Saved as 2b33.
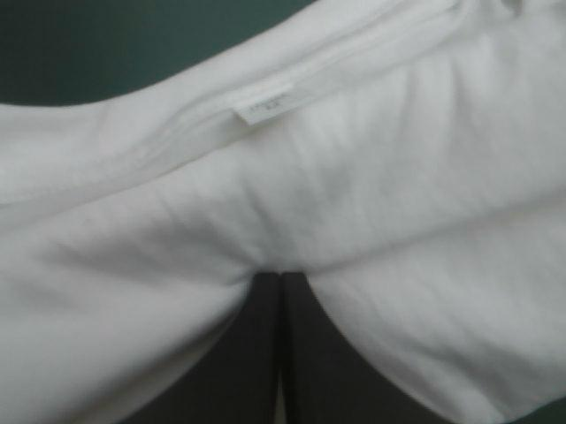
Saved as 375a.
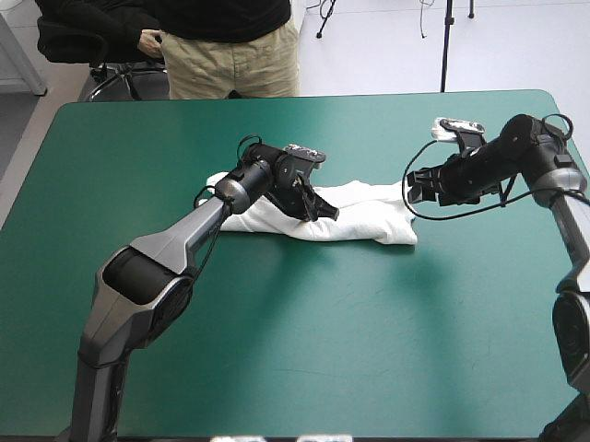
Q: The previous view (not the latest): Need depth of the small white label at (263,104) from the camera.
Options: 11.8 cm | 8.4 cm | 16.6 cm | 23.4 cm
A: 11.8 cm
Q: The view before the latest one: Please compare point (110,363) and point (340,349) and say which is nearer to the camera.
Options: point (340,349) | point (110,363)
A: point (340,349)
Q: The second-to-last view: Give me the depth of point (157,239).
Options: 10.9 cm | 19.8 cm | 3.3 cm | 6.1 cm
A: 10.9 cm
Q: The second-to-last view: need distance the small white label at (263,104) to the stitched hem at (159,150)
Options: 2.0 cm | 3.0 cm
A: 3.0 cm
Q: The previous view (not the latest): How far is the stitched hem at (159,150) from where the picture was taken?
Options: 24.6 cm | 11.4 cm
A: 11.4 cm
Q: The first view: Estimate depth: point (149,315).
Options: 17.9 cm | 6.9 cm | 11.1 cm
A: 11.1 cm
